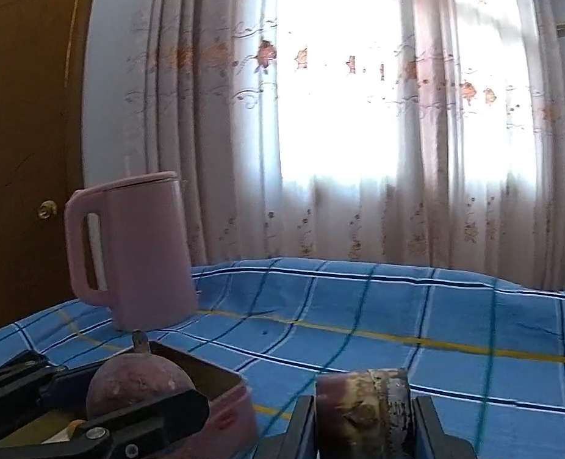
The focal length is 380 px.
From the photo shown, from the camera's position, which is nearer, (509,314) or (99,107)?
(509,314)

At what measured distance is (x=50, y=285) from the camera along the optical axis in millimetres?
1046

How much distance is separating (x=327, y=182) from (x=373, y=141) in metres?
0.25

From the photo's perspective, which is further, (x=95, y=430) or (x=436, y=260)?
(x=436, y=260)

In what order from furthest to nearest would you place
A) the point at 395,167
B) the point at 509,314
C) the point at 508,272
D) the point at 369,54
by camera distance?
the point at 508,272 > the point at 395,167 > the point at 369,54 > the point at 509,314

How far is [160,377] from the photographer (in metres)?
0.14

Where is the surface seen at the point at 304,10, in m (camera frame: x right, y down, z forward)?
(0.035, -0.816, 1.219)

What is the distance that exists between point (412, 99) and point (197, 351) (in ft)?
4.26

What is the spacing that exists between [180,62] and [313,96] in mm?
472

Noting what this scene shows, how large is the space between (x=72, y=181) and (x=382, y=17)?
49.82 inches

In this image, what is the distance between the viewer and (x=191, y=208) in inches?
44.80

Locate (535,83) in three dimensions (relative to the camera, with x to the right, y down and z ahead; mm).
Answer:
(1390, -954, 1727)

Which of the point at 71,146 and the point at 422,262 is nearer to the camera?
the point at 71,146

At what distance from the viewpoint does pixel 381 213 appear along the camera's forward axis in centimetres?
143.2

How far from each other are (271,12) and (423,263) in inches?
44.81

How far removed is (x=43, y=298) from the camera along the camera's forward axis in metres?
1.02

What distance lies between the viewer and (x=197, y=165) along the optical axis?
1152mm

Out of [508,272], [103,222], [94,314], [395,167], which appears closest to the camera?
[103,222]

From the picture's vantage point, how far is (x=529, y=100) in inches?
68.21

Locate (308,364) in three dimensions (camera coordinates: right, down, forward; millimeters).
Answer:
(24, 134, 357)

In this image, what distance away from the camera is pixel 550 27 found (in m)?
1.72

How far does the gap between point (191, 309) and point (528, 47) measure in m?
2.28

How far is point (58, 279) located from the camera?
106.5 cm
